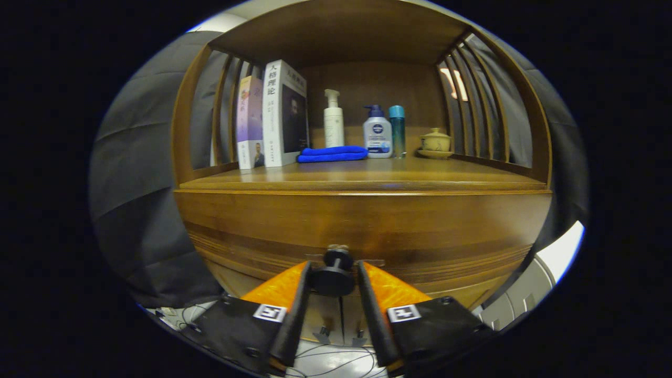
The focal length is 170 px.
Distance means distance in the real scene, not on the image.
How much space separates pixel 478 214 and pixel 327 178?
14.8 cm

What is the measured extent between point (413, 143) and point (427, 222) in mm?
383

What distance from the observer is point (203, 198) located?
0.17m

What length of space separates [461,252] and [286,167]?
283 millimetres

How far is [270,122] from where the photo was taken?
0.27 m

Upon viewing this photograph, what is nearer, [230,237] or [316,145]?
[230,237]

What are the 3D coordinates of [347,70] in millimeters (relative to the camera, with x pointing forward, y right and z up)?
(389, 23, 441)

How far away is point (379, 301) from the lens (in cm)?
7.8

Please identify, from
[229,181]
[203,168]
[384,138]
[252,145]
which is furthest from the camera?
[384,138]

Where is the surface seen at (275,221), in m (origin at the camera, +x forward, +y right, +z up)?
(0.157, -0.063, -0.028)

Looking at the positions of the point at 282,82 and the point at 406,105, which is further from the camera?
the point at 406,105

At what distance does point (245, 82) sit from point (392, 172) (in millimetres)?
363

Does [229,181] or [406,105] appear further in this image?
[406,105]

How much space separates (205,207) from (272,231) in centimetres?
11.5

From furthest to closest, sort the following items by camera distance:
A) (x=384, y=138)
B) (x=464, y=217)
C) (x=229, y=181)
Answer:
(x=384, y=138) > (x=229, y=181) > (x=464, y=217)

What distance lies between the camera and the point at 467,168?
8.03 inches

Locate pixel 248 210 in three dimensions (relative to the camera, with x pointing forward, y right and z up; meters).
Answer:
(0.161, -0.096, -0.018)

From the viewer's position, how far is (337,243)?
0.15 m

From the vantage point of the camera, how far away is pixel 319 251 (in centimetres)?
15.8

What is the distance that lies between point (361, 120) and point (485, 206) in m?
0.41

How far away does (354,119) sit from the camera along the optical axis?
43.9 cm

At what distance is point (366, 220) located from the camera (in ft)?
0.46

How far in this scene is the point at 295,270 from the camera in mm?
121
